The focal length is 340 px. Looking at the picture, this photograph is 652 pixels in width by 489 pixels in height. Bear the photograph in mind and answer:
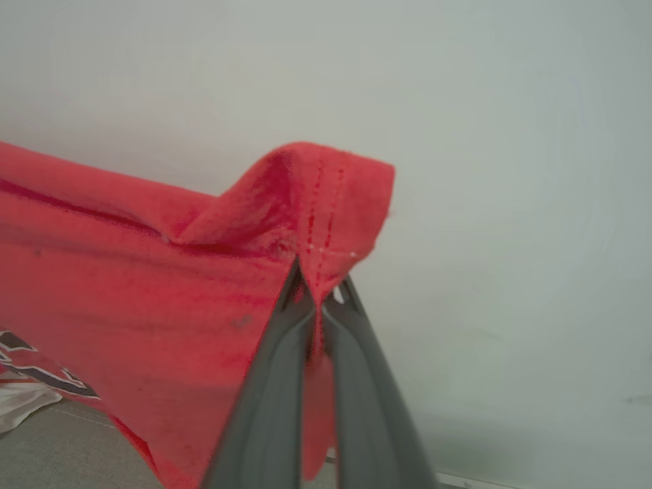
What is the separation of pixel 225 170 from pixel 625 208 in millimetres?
308

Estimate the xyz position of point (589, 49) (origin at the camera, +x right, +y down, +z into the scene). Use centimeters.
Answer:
(15.8, -11.7, 19.4)

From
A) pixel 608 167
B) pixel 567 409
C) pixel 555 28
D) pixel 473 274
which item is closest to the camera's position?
pixel 555 28

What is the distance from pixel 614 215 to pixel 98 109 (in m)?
0.401

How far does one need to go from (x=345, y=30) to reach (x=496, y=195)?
159mm

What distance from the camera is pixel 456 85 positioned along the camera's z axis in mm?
211

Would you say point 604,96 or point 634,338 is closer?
point 604,96

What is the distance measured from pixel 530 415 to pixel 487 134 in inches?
14.98

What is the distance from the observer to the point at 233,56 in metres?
0.209

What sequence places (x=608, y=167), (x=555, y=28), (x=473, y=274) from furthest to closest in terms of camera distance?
1. (x=473, y=274)
2. (x=608, y=167)
3. (x=555, y=28)

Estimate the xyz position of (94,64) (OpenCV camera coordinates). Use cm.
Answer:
(-16.3, -12.7, 21.8)

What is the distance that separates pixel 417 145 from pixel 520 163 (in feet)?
0.245

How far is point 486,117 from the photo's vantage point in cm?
22.1

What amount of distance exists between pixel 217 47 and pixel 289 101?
0.057m

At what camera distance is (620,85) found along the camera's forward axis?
0.667 ft

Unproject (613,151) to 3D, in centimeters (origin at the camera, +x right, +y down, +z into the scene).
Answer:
(19.7, -6.4, 22.6)

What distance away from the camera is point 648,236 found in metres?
0.262

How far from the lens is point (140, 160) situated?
258 mm

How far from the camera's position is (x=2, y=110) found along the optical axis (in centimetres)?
24.2

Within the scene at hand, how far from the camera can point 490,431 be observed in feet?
1.462

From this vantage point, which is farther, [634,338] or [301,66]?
[634,338]

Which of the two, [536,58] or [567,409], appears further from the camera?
[567,409]

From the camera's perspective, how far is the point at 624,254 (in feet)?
0.895
